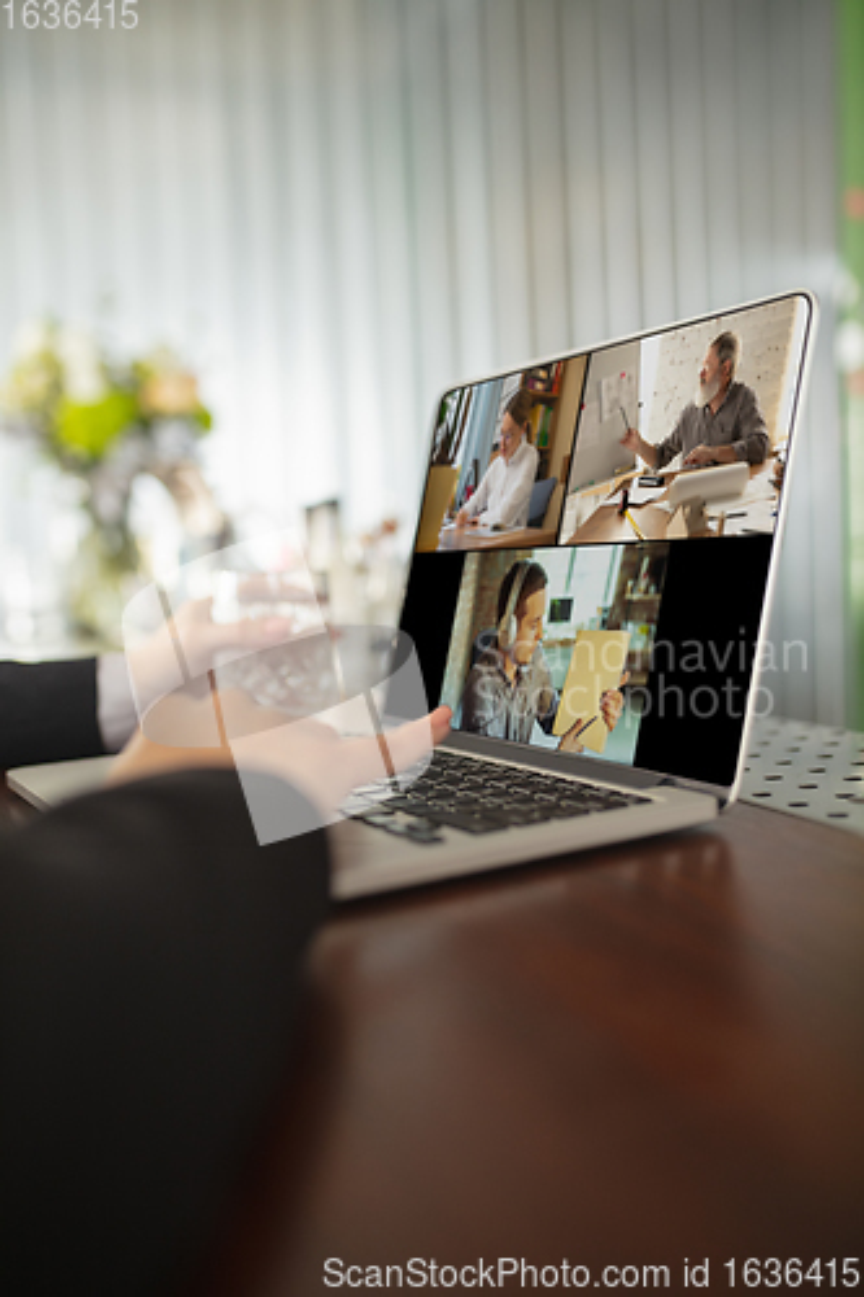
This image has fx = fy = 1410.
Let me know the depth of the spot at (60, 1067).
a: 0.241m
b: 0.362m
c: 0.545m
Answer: b
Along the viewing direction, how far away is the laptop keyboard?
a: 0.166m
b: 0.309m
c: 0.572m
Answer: c
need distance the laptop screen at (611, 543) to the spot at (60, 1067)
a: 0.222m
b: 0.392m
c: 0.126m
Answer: b
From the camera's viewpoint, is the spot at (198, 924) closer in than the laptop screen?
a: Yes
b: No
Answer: a
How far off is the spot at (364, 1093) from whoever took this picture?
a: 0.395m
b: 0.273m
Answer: a
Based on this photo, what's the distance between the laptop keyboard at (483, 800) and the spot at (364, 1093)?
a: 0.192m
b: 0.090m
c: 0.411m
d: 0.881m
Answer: a
